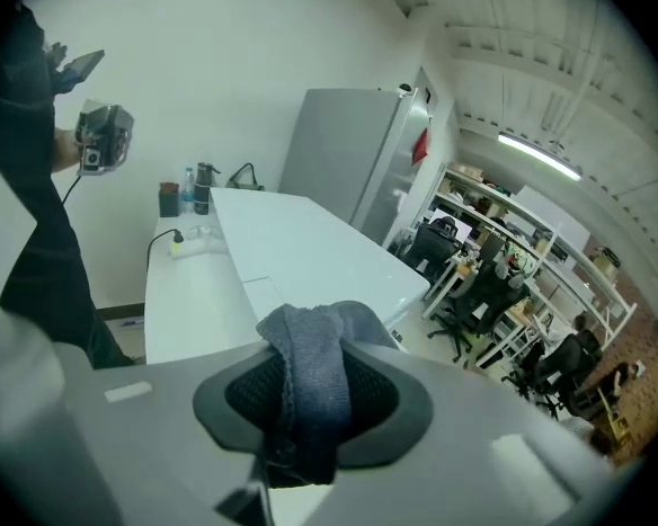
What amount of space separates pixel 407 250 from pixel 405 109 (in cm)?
177.5

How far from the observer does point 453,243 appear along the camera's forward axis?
1.523 meters

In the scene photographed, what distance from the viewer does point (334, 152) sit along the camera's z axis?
62.5 cm

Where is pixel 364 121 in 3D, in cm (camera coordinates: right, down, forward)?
(13.7, -52.0, 51.4)

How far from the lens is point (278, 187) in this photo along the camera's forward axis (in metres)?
0.941

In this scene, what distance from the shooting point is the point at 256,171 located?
0.811m

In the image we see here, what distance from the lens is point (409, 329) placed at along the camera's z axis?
1.613 metres

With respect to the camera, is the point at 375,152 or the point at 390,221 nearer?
the point at 375,152

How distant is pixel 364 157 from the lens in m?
0.554

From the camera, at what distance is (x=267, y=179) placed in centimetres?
87.8

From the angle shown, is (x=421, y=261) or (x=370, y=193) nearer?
(x=370, y=193)

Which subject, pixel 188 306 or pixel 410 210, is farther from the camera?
pixel 410 210

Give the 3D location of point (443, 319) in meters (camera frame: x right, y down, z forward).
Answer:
(1.316, 0.648, 1.731)

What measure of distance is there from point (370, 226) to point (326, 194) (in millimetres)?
232

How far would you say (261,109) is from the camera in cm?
62.7

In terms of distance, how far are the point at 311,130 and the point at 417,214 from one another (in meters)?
2.229

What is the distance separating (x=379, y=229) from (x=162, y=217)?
1.054 m

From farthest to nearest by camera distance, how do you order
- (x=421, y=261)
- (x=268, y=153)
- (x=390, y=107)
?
(x=421, y=261)
(x=268, y=153)
(x=390, y=107)

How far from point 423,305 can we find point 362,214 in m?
1.891

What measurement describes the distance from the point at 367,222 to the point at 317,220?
0.325 metres

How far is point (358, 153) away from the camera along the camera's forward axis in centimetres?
56.3

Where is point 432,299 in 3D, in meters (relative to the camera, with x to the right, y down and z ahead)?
(1.410, 0.495, 2.139)

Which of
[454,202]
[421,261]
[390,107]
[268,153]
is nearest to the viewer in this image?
[390,107]
